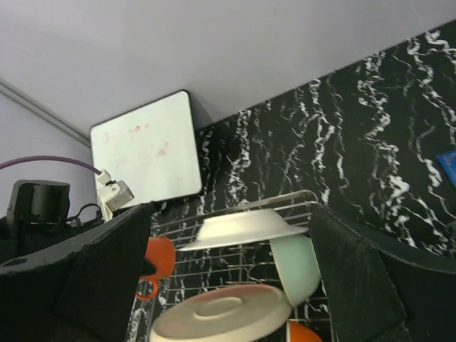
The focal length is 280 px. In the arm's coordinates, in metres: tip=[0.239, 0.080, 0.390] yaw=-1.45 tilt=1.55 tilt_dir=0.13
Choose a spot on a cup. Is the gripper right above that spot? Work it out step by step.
Cup: pixel (295, 258)
Spot straight below the gripper: (383, 324)
Gap right in the picture ≈ -0.063 m
Gap up in the picture ≈ 0.069 m
Picture right, in the arm's axes = (cos(yaw), sin(yaw)) = (cos(-1.45), sin(-1.45)) = (0.121, -0.993)
Picture up, in the arm's axes = (-sin(yaw), cos(yaw)) = (0.993, 0.121)
Move = gap right × picture right + gap up × picture up = -0.063 × (0.121, -0.993) + 0.069 × (0.993, 0.121) = (0.061, 0.071) m
New position = tip + move = (0.239, 0.080) + (0.061, 0.071) = (0.300, 0.151) m
Length of the move = √(0.061² + 0.071²) = 0.094 m
Lined up (within 0.02 m)? 0.094 ≥ 0.02, so no
